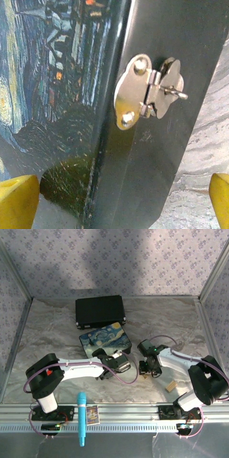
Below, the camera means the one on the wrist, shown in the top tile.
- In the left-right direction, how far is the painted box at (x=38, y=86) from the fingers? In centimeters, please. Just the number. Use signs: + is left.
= 4
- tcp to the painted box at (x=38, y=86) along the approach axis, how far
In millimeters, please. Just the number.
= 10
